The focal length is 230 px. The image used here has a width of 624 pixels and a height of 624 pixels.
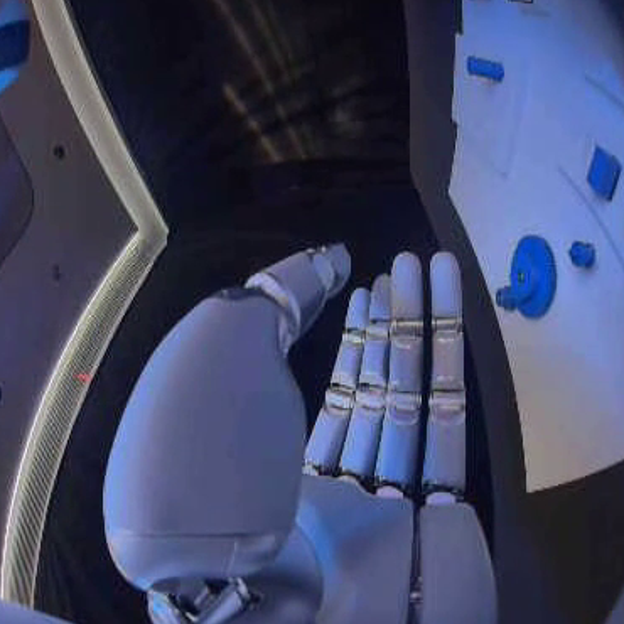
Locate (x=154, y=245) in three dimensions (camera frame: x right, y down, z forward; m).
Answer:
(-1.207, -0.444, 1.487)

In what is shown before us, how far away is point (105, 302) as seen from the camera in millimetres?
1055

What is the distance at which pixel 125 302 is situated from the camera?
1.180m

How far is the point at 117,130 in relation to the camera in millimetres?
1189

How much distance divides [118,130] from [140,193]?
0.485 m

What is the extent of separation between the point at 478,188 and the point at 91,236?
1.865 meters

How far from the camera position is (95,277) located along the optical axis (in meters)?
1.054

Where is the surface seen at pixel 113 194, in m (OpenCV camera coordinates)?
(-1.414, -0.735, 1.203)

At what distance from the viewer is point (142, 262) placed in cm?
136.1

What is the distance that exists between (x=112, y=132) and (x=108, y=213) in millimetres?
577

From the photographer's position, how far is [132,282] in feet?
4.122

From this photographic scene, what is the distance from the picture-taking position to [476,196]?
0.263m

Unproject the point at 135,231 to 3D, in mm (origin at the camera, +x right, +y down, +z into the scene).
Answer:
(-1311, -522, 1374)

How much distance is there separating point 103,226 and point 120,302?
47.4cm

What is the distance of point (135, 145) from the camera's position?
1.375 metres

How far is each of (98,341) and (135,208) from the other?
35.34 inches

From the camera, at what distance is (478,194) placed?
25.8cm

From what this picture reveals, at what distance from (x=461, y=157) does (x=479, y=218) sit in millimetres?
92
